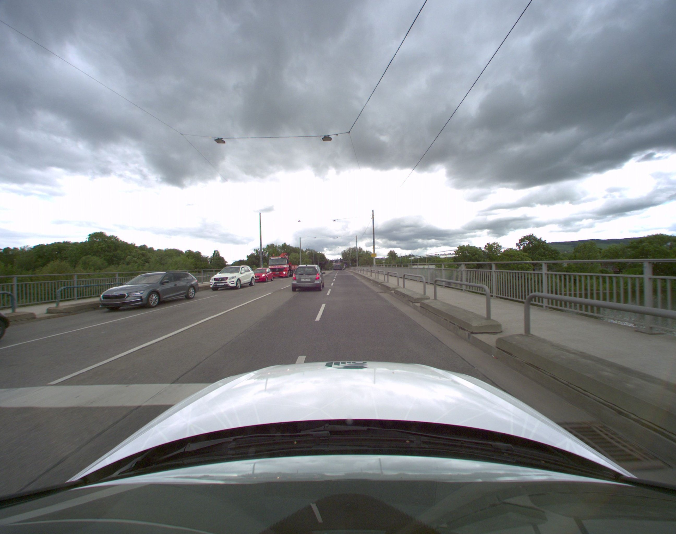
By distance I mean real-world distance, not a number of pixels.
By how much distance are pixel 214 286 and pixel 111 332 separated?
11662mm

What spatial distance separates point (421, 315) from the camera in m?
7.58

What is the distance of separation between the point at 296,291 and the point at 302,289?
1235mm

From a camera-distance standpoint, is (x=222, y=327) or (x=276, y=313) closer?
(x=222, y=327)

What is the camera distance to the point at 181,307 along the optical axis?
10.4 m

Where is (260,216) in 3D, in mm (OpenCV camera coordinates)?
(-14280, -8469, 44015)

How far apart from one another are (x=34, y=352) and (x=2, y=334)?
6.23 ft

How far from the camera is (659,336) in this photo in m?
4.37

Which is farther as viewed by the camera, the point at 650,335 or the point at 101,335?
the point at 101,335

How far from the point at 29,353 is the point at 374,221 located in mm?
41903

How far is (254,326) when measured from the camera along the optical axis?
6.58 metres

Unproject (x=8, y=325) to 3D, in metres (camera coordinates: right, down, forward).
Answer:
(-7.93, 1.40, 6.00)

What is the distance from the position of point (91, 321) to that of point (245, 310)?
465cm

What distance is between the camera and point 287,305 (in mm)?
9906

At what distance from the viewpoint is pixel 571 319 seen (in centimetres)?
578

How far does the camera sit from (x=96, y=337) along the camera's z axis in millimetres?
5898

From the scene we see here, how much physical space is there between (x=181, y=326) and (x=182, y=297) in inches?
273

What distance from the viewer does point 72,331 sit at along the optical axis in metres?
6.55

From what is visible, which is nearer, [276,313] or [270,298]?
[276,313]

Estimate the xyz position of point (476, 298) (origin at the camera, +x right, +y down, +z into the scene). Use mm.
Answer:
(4992, 1224, 9426)

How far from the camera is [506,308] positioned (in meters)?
7.37

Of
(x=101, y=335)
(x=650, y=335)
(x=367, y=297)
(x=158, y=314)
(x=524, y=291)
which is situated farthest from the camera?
(x=367, y=297)

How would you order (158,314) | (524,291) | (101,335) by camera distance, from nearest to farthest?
(101,335) < (524,291) < (158,314)
